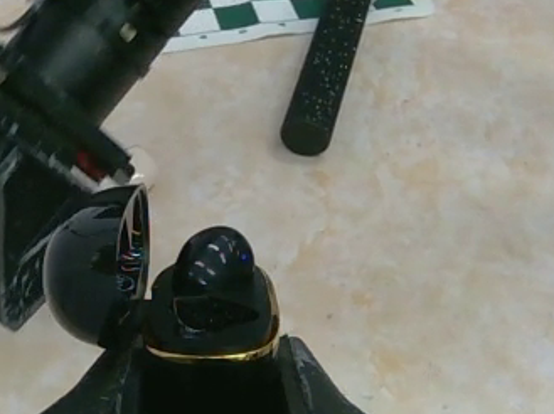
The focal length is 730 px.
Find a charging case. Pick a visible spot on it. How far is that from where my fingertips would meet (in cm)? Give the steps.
Where the fingertips would meet: at (210, 355), depth ~ 14.9 cm
Charging case: at (209, 413), depth ~ 11.3 cm
Ahead = object depth - fingertip depth = 11.3 - 14.9 = -3.6 cm
Right of the fingertips ~ 0.0 cm
Down from the fingertips ~ 0.4 cm
Total distance = sqrt(ahead**2 + right**2 + down**2) = sqrt((-3.6)**2 + 0.0**2 + 0.4**2) = 3.6 cm
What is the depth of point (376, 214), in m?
0.529
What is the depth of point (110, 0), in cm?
30.9
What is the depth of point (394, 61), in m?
0.636
